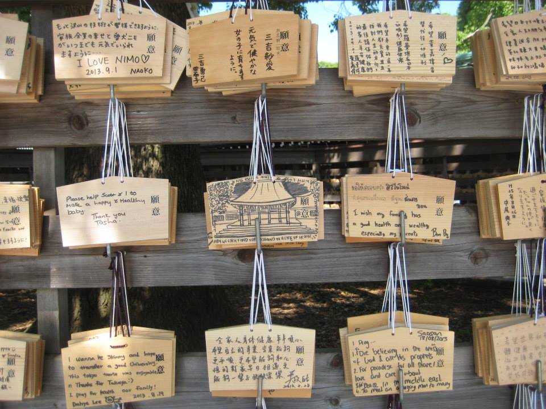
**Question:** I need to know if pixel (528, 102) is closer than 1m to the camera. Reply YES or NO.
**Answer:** YES

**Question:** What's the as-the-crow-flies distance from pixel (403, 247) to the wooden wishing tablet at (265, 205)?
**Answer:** 0.204m

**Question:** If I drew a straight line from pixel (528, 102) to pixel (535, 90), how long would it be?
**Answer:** 0.020m

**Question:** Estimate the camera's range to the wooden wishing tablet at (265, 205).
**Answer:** 0.763m

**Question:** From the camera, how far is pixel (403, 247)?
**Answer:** 0.806m

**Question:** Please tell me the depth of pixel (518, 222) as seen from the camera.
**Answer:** 0.789m

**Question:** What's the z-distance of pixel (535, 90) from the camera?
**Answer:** 0.821m

